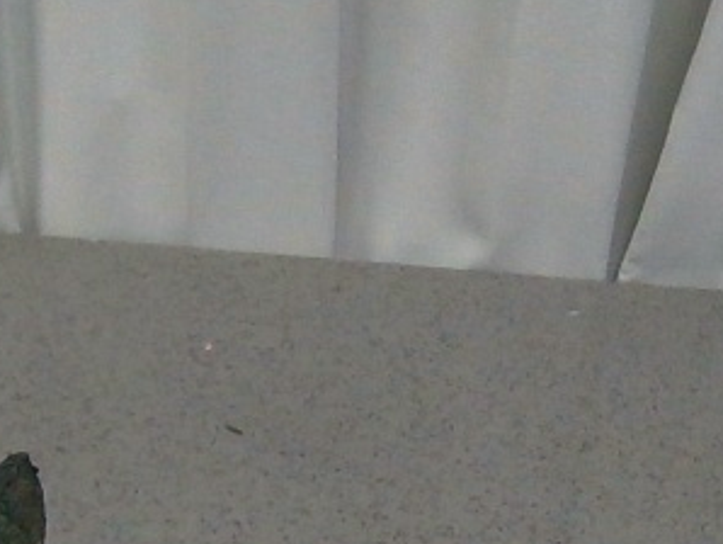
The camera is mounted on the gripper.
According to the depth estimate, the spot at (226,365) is 56 centimeters from the camera.
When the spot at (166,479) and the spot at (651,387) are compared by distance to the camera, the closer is the spot at (166,479).
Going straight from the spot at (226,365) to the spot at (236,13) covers 21 centimeters.
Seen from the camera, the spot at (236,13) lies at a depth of 57 centimeters.
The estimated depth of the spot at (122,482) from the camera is 47 centimeters.
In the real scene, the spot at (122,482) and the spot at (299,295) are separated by 19 centimeters, point to point.
